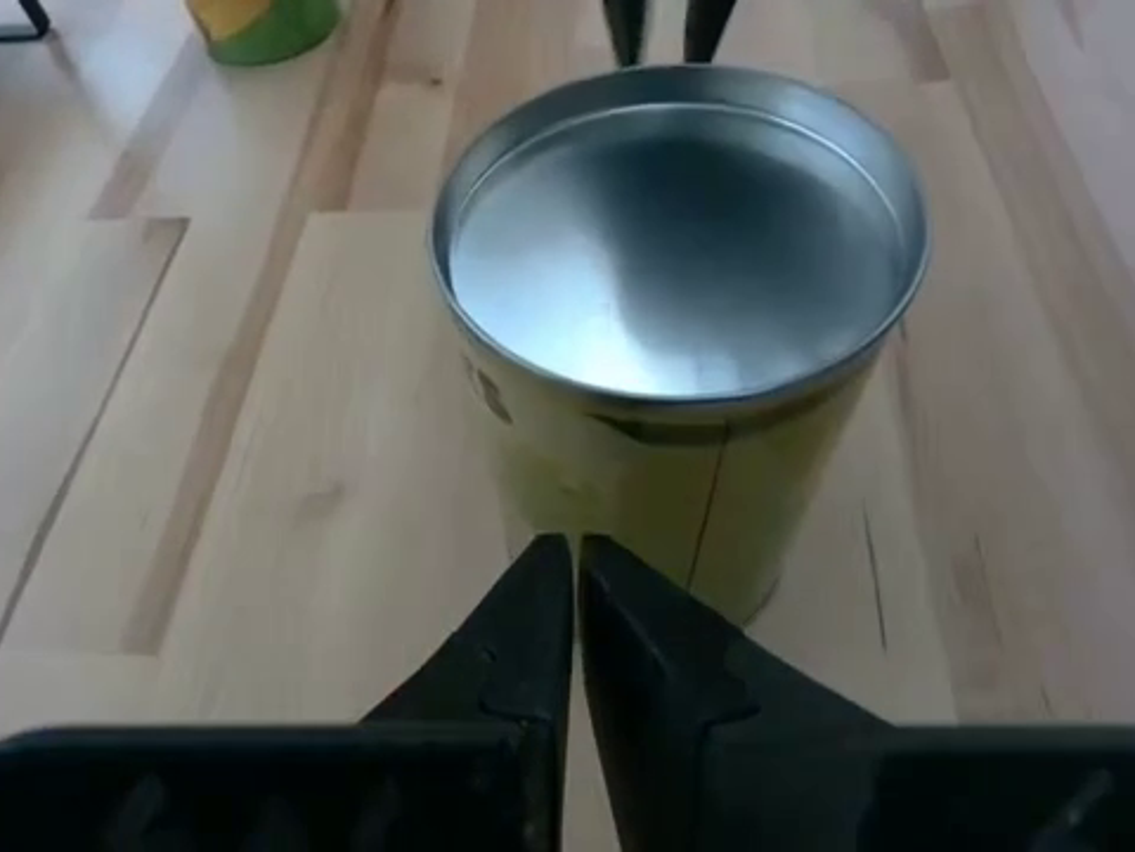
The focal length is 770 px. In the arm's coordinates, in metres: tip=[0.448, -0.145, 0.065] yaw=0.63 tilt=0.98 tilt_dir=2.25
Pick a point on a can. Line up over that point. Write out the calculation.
Can: at (677, 235)
Where the gripper would land: (577, 709)
Offset right in the picture ≈ 0.017 m
Offset up in the picture ≈ 0.037 m
Picture right, in the arm's axes = (cos(yaw), sin(yaw)) = (cos(0.63), sin(0.63)) = (0.808, 0.589)
Picture up, in the arm's axes = (-sin(yaw), cos(yaw)) = (-0.589, 0.808)
Move = offset right × picture right + offset up × picture up = 0.017 × (0.808, 0.589) + 0.037 × (-0.589, 0.808) = (-0.008, 0.040) m
New position = tip + move = (0.448, -0.145) + (-0.008, 0.040) = (0.440, -0.105) m
Length of the move = √((-0.008)² + 0.040²) = 0.041 m
Already lined up (within 0.02 m)? 0.041 ≥ 0.02, so no
